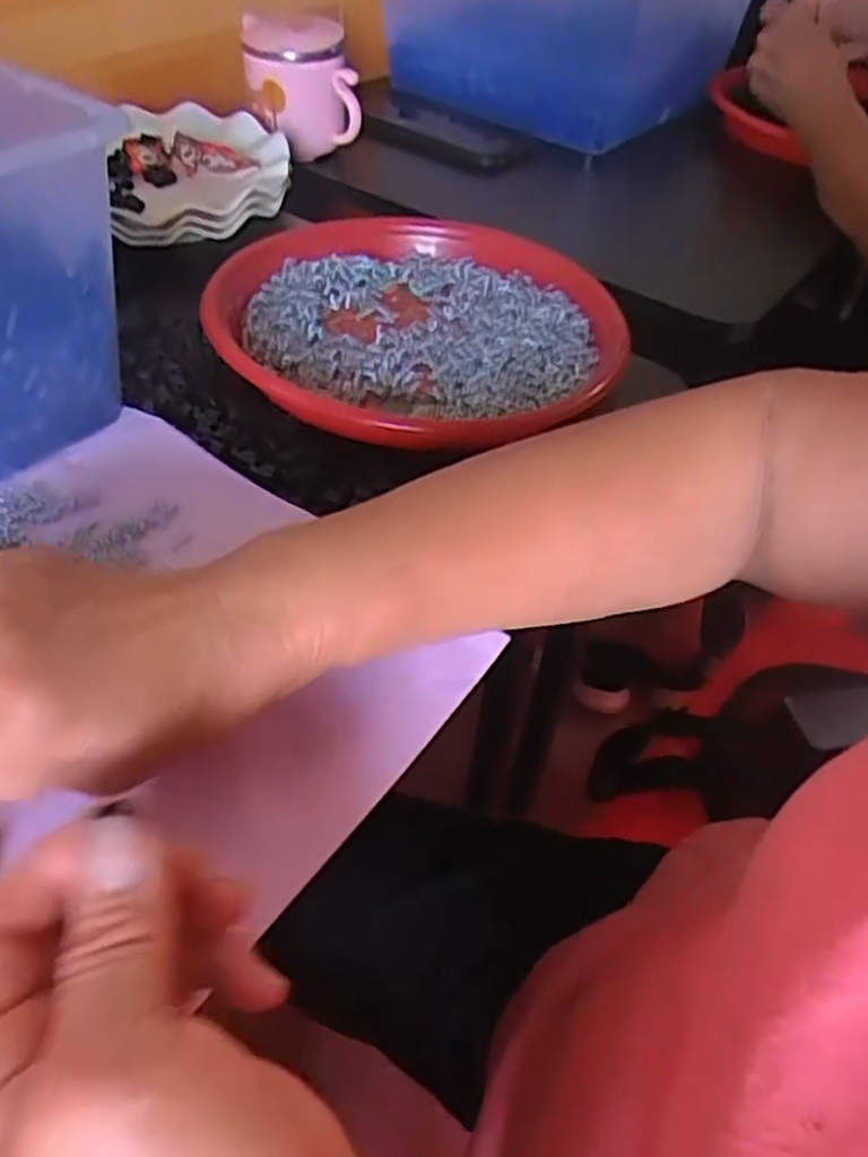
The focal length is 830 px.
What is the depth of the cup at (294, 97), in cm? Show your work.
Opposite edges: (301, 15), (301, 163)
True span: about 11.8 cm
Apparent span = 163 - 15 = 148 px
Depth = focal length * true span / apparent span = 830 * 11.8 / 148 = 66.2 cm
